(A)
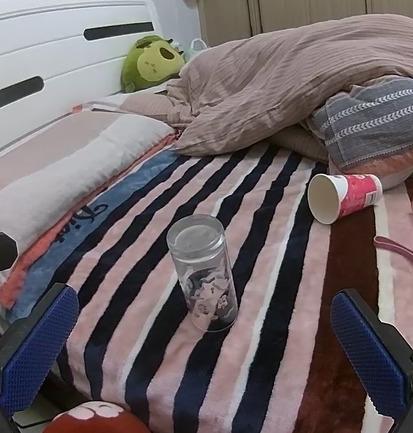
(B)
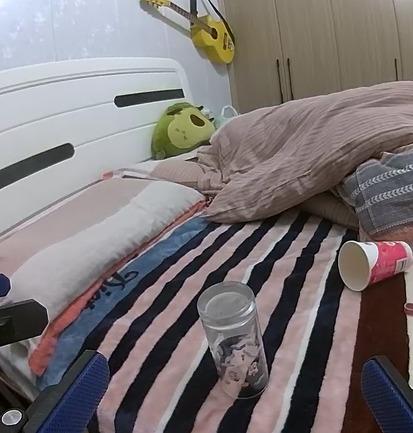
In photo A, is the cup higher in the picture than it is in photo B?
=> yes
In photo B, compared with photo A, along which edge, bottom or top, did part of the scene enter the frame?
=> top
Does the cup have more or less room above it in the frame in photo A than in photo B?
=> less
